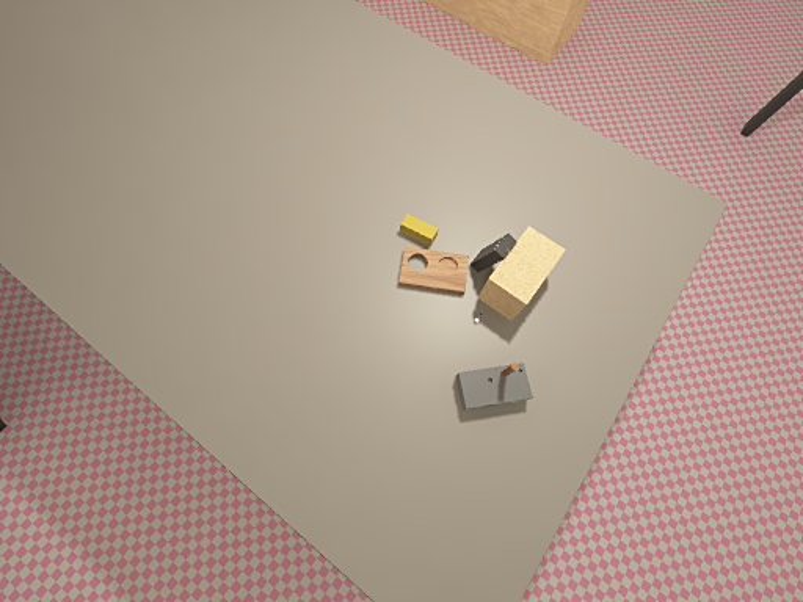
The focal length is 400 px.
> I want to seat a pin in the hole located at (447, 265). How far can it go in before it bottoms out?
0.7 centimetres
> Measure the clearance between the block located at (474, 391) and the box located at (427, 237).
25.2 centimetres
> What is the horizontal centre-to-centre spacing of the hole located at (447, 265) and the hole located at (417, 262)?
5.6 centimetres
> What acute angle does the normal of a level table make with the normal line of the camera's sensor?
21 degrees
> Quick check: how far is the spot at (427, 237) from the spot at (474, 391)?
29.2 centimetres
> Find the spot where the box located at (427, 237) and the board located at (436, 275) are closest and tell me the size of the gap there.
1.5 centimetres
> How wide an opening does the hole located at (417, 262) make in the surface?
3.8 centimetres
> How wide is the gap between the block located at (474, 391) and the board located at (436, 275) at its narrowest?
14.4 centimetres
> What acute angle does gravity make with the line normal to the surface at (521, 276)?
0 degrees
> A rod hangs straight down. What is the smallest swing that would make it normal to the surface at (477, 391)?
0 degrees
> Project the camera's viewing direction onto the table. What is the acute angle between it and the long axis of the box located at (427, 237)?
66 degrees
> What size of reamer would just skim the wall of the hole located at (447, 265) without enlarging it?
3.8 centimetres
